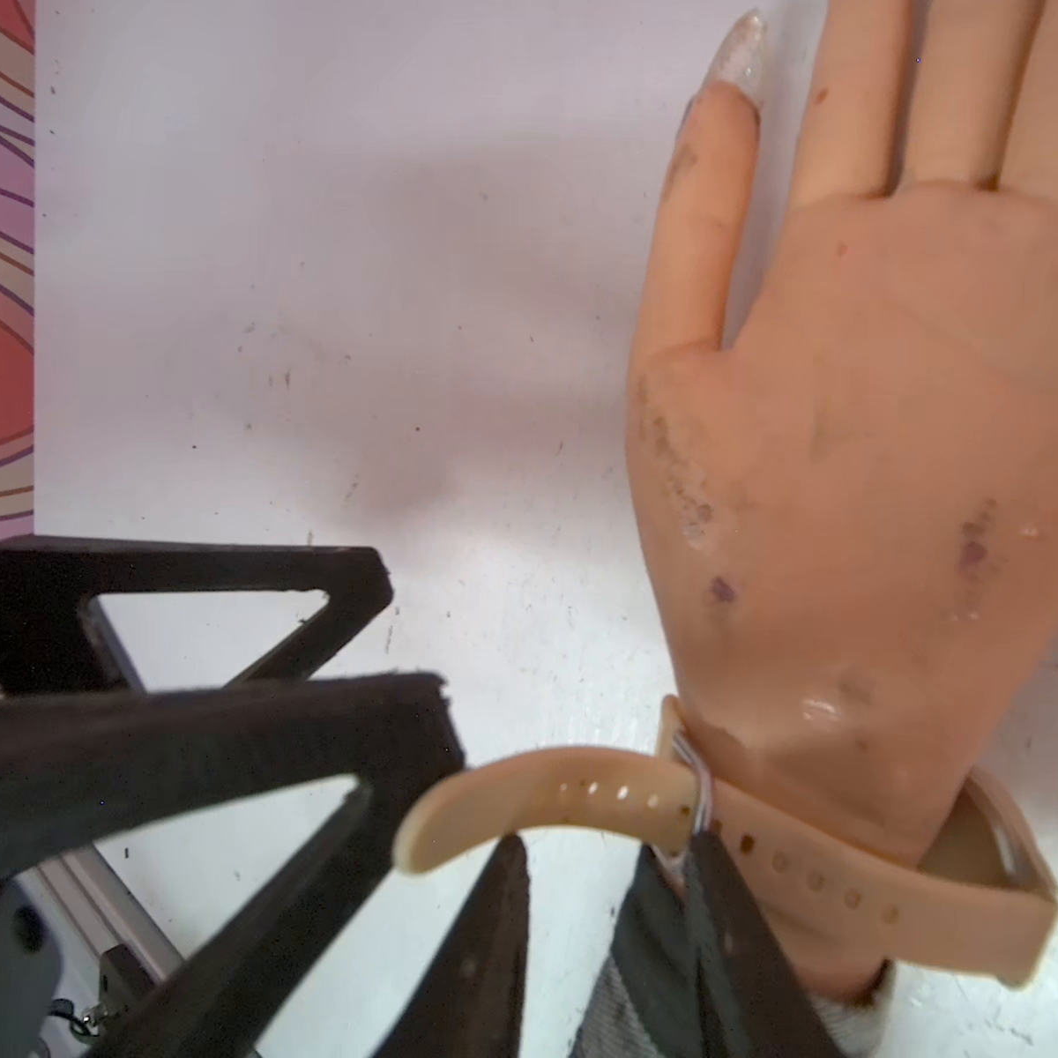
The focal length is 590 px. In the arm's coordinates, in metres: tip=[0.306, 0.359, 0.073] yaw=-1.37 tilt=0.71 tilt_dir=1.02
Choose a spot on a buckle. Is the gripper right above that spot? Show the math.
Buckle: at (689, 797)
Going straight down, the gripper lands at: (748, 749)
Gap right in the picture ≈ 0.009 m (as if seen from straight overhead; perspective puts the point's pixel left of the landing spot)
Gap up in the picture ≈ 0.009 m (as if seen from straight overhead; perspective puts the point's pixel below the landing spot)
Picture right, in the arm's axes = (cos(yaw), sin(yaw)) = (cos(-1.37), sin(-1.37)) = (0.199, -0.980)
Picture up, in the arm's axes = (-sin(yaw), cos(yaw)) = (0.980, 0.199)
Move = gap right × picture right + gap up × picture up = 0.009 × (0.199, -0.980) + 0.009 × (0.980, 0.199) = (0.011, -0.007) m
Goal = tip + move = (0.306, 0.359) + (0.011, -0.007) = (0.317, 0.352) m
Length of the move = √(0.011² + (-0.007)²) = 0.013 m
Lined up (within 0.02 m)? 0.013 < 0.02, so yes
